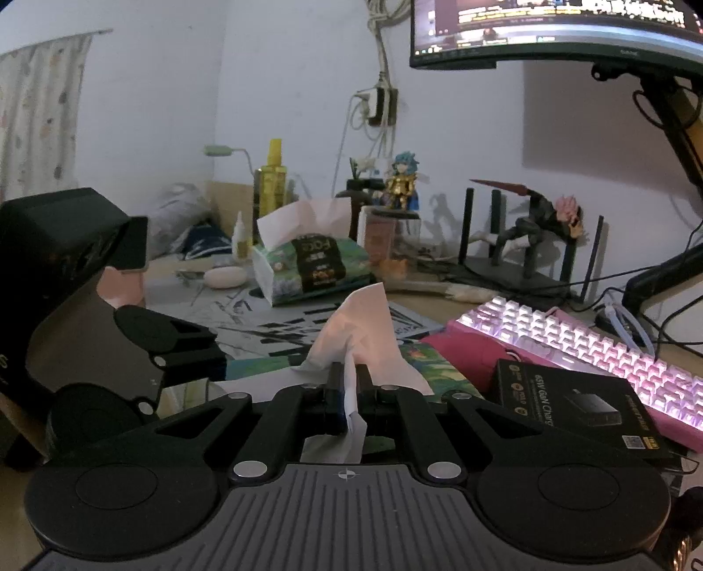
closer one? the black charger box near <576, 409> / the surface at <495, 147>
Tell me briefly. the black charger box near <576, 409>
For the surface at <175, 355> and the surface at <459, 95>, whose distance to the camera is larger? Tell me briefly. the surface at <459, 95>
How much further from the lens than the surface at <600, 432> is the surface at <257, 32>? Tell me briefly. 101.7 cm.
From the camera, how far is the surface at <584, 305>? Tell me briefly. Roughly 44.9 cm.
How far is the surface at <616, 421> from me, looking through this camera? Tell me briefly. Roughly 15.0 cm from the viewpoint.
